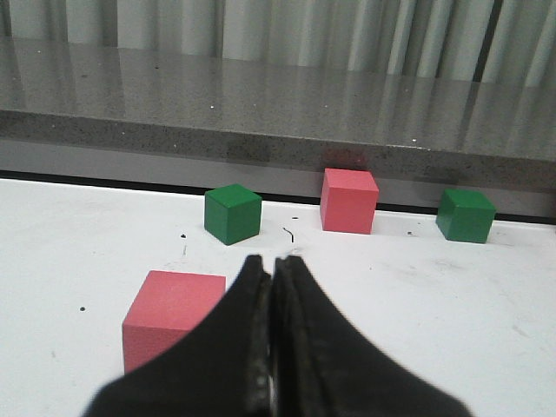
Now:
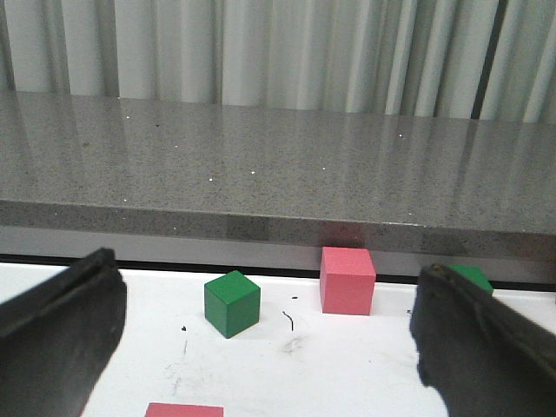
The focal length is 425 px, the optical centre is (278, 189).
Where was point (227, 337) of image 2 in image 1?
[227, 244]
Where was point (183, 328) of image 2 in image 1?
[183, 236]
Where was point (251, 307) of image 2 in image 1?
[252, 216]
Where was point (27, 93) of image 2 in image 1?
[23, 39]
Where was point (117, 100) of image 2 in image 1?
[116, 49]
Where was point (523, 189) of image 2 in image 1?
[526, 130]
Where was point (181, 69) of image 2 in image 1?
[181, 19]
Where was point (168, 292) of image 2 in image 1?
[166, 207]
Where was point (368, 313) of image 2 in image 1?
[369, 231]
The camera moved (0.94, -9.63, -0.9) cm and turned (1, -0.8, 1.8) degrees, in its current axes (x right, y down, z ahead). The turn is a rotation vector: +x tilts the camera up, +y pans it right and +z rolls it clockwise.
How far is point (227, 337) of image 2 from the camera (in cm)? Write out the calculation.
Same point in image 1: (227, 244)
Lens distortion: small
Corrected for the turn = (227, 244) rotated by (-1, 0.8, -1.8) degrees = (235, 253)
Parallax in y = 253 - 337 = -84 px
Pixels from centre = 253 - 189 = 64 px
Depth = (focal length * move down - pixels from centre * move ahead) / parallax = (425 * (-9.63) - 64 * (-0.9)) / (-84) = (-4092.75 - (-57.6)) / (-84) = -4035.15 / (-84) = 48.0 cm
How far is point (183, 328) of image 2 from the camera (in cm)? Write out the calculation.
Same point in image 1: (183, 236)
Lens distortion: small
Corrected for the turn = (183, 236) rotated by (-1, 0.8, -1.8) degrees = (191, 246)
Parallax in y = 246 - 328 = -82 px
Pixels from centre = 246 - 189 = 57 px
Depth = (focal length * move down - pixels from centre * move ahead) / parallax = (425 * (-9.63) - 57 * (-0.9)) / (-82) = (-4092.75 - (-51.3)) / (-82) = -4041.45 / (-82) = 49.3 cm
